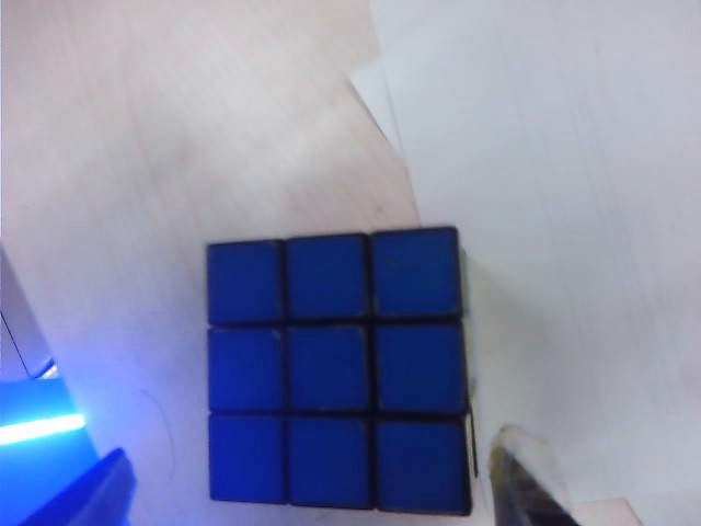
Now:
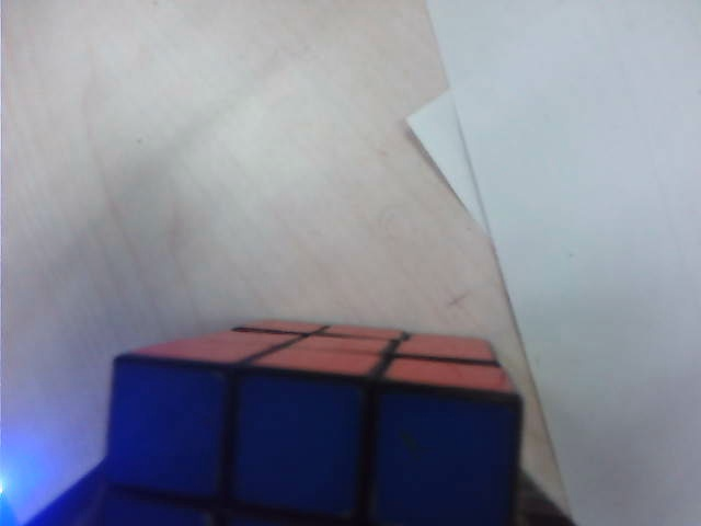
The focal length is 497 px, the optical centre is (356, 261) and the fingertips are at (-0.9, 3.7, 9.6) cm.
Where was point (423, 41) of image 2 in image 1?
[362, 20]
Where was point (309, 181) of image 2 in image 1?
[280, 123]
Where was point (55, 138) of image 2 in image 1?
[101, 92]
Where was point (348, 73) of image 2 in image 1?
[309, 44]
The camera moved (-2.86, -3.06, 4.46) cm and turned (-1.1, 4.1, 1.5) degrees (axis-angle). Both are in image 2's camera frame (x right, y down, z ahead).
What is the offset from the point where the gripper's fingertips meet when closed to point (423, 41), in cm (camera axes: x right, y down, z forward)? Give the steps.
Same point in image 1: (362, 20)
Lens distortion: small
Without the rotation = (362, 20) rotated by (1.1, -4.1, -1.5) degrees = (320, 8)
Disparity in x = 320 - 423 = -103 px
Pixels from centre = 320 - 356 = -36 px
Depth = (focal length · move right - pixels from centre · move ahead) / disparity = (497 · (-2.86) - (-36) · 4.46) / (-103) = (-1421.42 - (-160.56)) / (-103) = -1260.86 / (-103) = 12.2 cm
Right of the camera = (x - centre x) · depth / focal length = (423 - 356) · 12.2 / 497 = 1.6 cm
Down from the camera = (y - centre y) · depth / focal length = (41 - 261) · 12.2 / 497 = -5.4 cm
Offset = (right, down, depth) - fingertips = (1.6, -5.4, 12.2) - (-0.9, 3.7, 9.6) = (2.5, -9.1, 2.6) cm
Between the fingers? no
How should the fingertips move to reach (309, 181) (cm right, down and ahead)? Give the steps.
Same point in image 1: (280, 123)
Lens distortion: small
Without the rotation = (280, 123) rotated by (1.1, -4.1, -1.5) degrees = (239, 113)
Disparity in x = 239 - 309 = -70 px
Pixels from centre = 239 - 356 = -117 px
Depth = (focal length · move right - pixels from centre · move ahead) / disparity = (497 · (-2.86) - (-117) · 4.46) / (-70) = (-1421.42 - (-521.82)) / (-70) = -899.6 / (-70) = 12.9 cm
Right of the camera = (x - centre x) · depth / focal length = (309 - 356) · 12.9 / 497 = -1.2 cm
Down from the camera = (y - centre y) · depth / focal length = (181 - 261) · 12.9 / 497 = -2.1 cm
Offset = (right, down, depth) - fingertips = (-1.2, -2.1, 12.9) - (-0.9, 3.7, 9.6) = (-0.3, -5.8, 3.3) cm
Between the fingers? no
